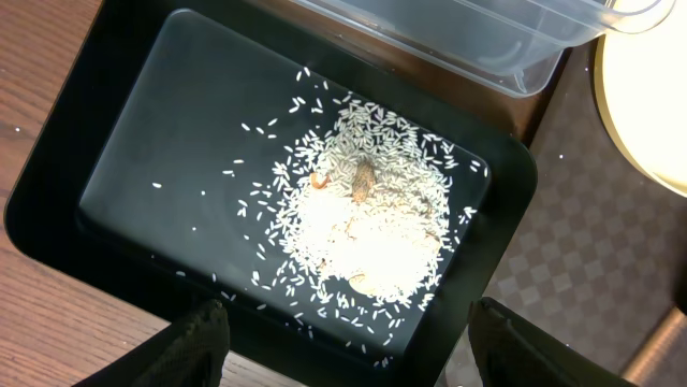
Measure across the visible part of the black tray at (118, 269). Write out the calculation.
Physical span ≈ 27.3 cm
Edge pixels: (61, 93), (480, 293)
Apparent span = sqrt((480 - 61)^2 + (293 - 93)^2) = 464 px
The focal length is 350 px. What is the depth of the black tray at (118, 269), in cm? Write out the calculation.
Distance = focal length * physical span / apparent span = 350 * 27.3 / 464 = 20.6 cm
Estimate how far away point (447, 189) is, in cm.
24.2
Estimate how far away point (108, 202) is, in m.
0.24
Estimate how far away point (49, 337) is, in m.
0.24
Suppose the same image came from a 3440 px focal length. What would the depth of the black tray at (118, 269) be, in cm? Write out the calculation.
Distance = focal length * physical span / apparent span = 3440 * 27.3 / 464 = 202.4 cm
